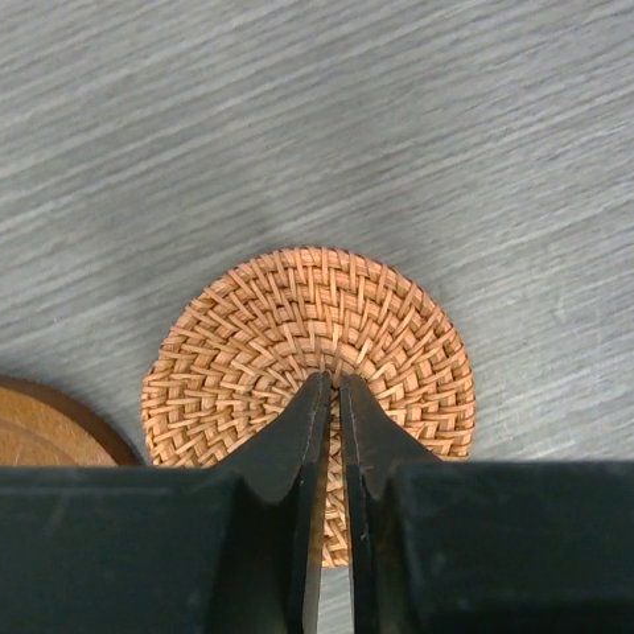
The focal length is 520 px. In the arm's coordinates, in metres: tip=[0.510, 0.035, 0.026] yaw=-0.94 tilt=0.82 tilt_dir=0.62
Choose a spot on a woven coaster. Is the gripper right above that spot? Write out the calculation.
Woven coaster: at (293, 313)
Spot straight below the gripper: (334, 383)
Offset right in the image: about -0.012 m
Offset up in the image: about 0.021 m
Image right, in the arm's axes = (cos(yaw), sin(yaw)) = (cos(-0.94), sin(-0.94)) = (0.590, -0.808)
Image up, in the arm's axes = (-sin(yaw), cos(yaw)) = (0.808, 0.590)
Move = offset right * image right + offset up * image up = -0.012 * (0.590, -0.808) + 0.021 * (0.808, 0.590) = (0.010, 0.022) m
Target = tip + move = (0.510, 0.035) + (0.010, 0.022) = (0.520, 0.057) m
Length of the move = sqrt(0.010^2 + 0.022^2) = 0.024 m
Lined up (within 0.02 m)? 0.024 >= 0.02, so no
